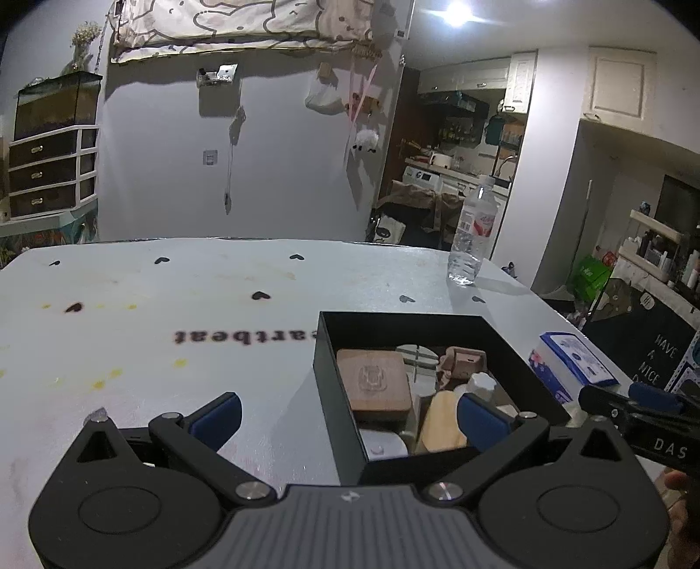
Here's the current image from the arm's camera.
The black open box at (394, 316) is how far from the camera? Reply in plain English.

The z-distance from the camera to the black open box at (394, 316) is 333 mm.

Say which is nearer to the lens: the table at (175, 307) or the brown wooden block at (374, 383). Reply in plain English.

Of the brown wooden block at (374, 383) and the table at (175, 307), the one nearer the lens is the brown wooden block.

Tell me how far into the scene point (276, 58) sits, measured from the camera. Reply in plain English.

The estimated depth of point (276, 58) from the camera is 849 mm.

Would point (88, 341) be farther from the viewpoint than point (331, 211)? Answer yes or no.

no

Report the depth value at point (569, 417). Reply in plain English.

The image puts point (569, 417) at a depth of 227 mm.

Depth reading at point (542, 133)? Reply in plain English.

Judging by eye, point (542, 133) is 1436 mm from the camera.

